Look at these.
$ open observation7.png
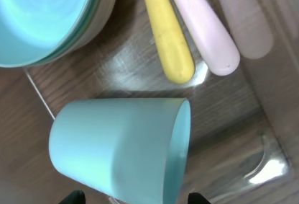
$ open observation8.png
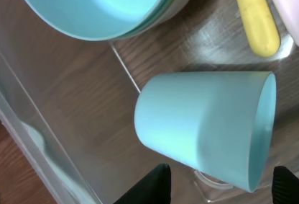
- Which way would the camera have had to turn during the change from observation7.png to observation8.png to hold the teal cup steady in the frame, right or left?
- right
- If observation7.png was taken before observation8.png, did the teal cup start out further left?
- yes
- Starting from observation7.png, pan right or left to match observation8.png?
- left
